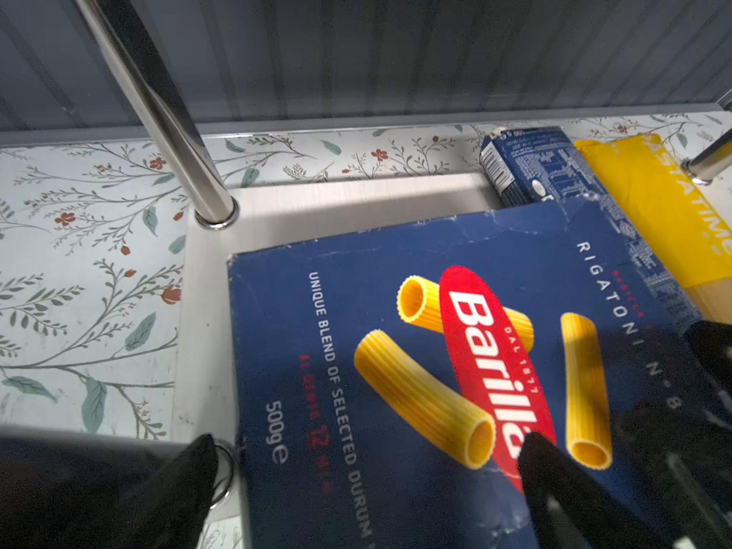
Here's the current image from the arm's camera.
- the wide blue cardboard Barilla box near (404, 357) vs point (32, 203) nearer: The wide blue cardboard Barilla box near (404, 357).
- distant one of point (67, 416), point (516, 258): Point (67, 416).
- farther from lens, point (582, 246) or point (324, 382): Point (582, 246).
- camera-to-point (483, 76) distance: 40 cm.
